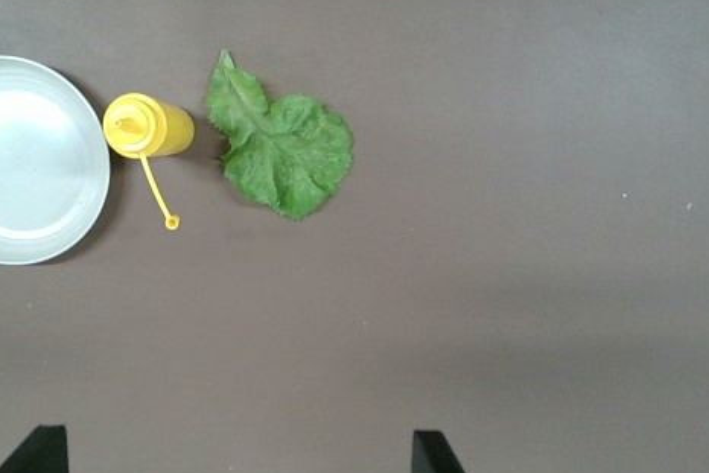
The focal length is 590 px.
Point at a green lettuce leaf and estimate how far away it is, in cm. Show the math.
Position in the image: (288, 157)
Endpoints: (209, 109), (340, 180)
Apparent span = √((340 - 209)² + (180 - 109)²) = 149 px
Actual span ≈ 14.3 cm
Distance from the camera = focal length · actual span / apparent span = 590 · 14.3 / 149 = 56.6 cm
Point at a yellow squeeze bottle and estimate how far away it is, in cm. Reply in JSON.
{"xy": [146, 126], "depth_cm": 42.7}
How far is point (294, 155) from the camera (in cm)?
56.5
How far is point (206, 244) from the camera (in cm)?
59.2
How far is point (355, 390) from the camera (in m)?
0.610
